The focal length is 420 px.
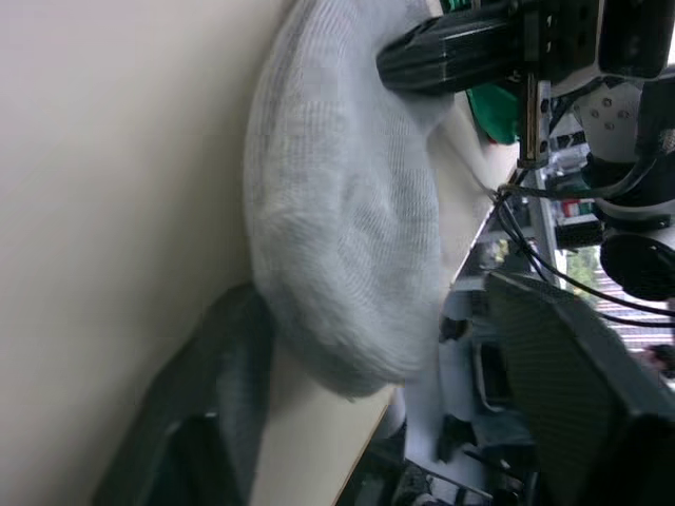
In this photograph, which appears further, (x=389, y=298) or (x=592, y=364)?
(x=389, y=298)

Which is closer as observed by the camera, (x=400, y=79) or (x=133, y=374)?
(x=133, y=374)

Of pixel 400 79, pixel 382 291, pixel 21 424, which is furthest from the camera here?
pixel 400 79

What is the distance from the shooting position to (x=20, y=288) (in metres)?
0.061

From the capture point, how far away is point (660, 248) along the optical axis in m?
0.312

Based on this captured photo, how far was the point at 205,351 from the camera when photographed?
0.062m

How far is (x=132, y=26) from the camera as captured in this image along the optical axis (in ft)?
0.252

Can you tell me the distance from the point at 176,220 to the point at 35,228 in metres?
0.023

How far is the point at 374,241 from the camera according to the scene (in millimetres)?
97

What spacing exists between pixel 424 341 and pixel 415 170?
5.8 cm

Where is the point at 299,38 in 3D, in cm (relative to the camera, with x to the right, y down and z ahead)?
(-0.8, -4.3, 8.2)

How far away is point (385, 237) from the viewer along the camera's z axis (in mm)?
103

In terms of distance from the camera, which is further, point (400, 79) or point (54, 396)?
point (400, 79)

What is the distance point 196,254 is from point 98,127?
0.028 metres

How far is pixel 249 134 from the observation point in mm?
78

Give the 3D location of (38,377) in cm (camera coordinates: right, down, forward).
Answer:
(-4.5, 1.9, 6.2)

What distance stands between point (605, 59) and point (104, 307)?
196 mm

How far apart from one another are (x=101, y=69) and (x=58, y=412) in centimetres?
5.8

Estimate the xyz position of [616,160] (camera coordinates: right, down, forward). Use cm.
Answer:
(19.8, -6.5, 28.9)

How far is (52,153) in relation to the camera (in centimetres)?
6.5

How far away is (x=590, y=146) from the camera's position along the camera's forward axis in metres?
0.297

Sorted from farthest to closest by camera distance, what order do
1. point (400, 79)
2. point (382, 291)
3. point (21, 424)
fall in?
point (400, 79) → point (382, 291) → point (21, 424)
